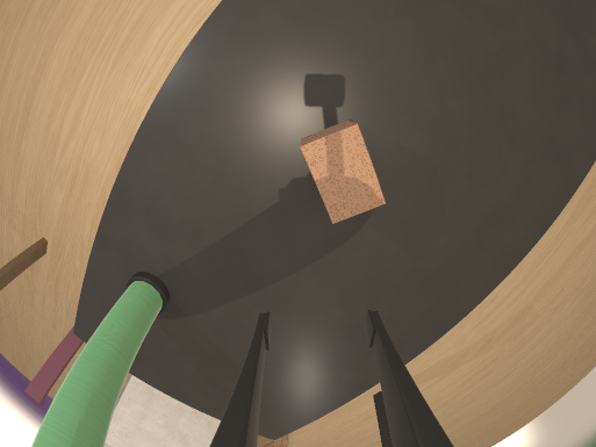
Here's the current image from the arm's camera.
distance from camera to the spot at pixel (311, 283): 0.473 m
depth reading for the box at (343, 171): 0.313 m
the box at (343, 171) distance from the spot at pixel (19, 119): 1.849 m
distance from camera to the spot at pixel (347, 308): 0.493 m
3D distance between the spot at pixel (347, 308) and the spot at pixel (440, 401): 2.100 m
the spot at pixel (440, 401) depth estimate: 1.782 m
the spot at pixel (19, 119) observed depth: 0.986 m
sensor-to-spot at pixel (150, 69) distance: 0.941 m
